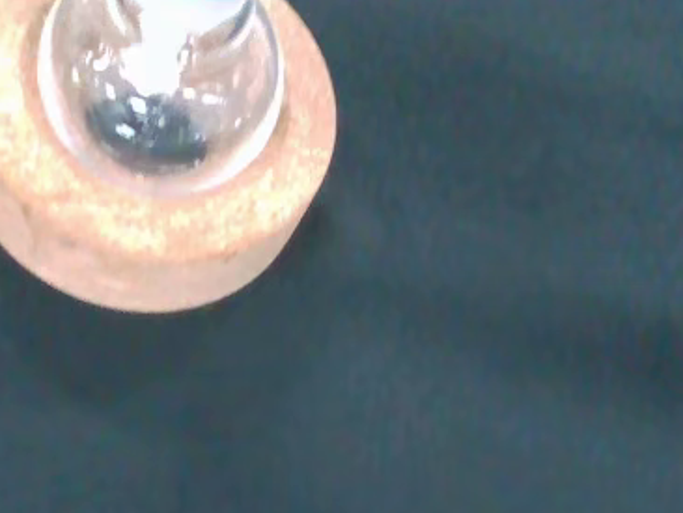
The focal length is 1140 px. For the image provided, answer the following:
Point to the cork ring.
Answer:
[146,228]

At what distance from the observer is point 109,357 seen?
0.798 feet

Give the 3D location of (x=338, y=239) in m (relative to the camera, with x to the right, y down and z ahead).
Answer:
(-0.001, -0.004, 0.273)

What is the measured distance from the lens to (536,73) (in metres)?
0.31

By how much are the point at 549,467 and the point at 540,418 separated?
12 millimetres

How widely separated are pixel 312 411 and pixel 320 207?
0.169ft

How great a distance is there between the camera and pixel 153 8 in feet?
0.69

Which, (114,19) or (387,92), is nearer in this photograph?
(114,19)

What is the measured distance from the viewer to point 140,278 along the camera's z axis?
234mm

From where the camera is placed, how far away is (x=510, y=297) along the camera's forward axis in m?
0.28

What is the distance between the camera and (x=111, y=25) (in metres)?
0.22

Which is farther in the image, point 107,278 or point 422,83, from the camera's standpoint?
point 422,83

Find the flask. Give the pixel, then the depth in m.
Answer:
[165, 68], 0.223 m

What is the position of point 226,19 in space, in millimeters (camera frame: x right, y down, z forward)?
(-21, -44, 214)

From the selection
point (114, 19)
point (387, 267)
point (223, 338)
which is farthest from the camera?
point (387, 267)

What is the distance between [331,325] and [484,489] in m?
0.05

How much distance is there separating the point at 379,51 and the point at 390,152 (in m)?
0.03

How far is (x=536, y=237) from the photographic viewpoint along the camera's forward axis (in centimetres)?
29.2

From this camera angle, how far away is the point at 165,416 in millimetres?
242
